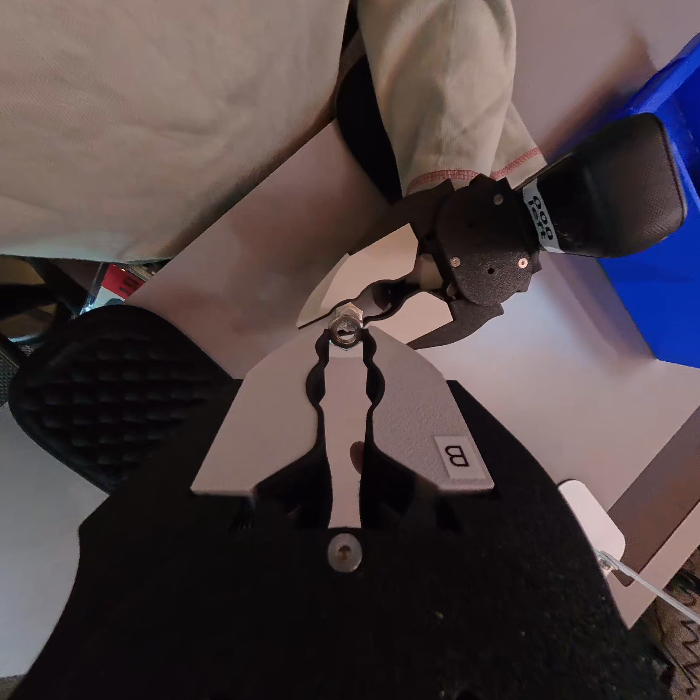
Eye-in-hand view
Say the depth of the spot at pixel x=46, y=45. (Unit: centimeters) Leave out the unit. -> 11.6
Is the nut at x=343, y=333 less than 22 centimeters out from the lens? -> Yes.
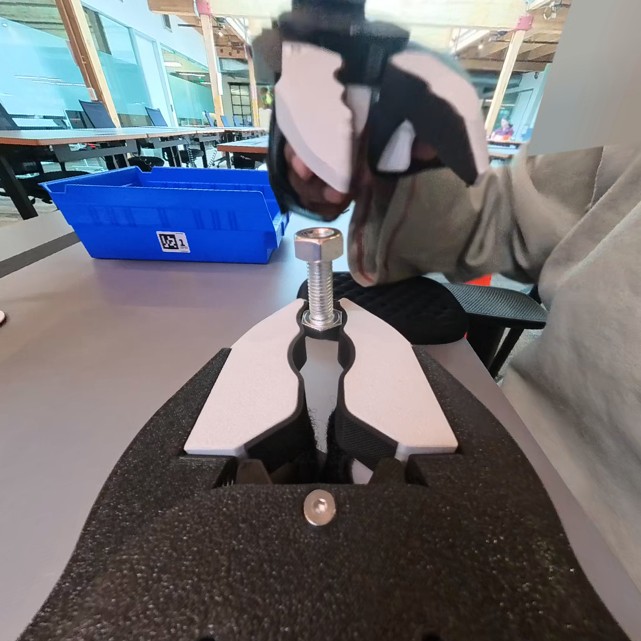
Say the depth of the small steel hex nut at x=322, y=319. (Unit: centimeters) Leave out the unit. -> 10.8
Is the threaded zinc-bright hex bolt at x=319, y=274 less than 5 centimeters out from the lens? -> No.
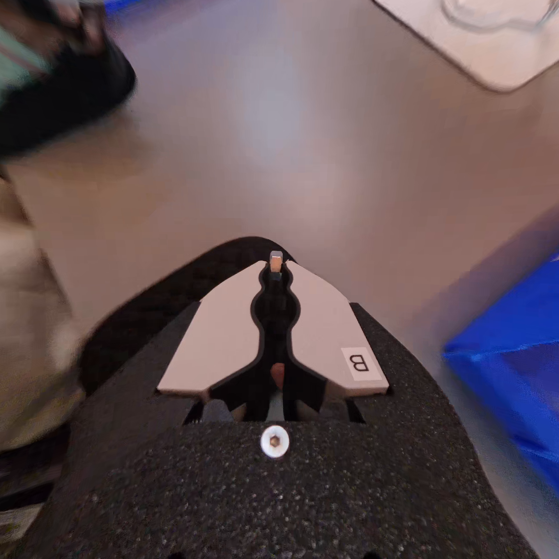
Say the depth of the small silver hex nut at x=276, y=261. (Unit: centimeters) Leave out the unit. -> 14.2
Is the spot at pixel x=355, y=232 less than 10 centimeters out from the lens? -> No.
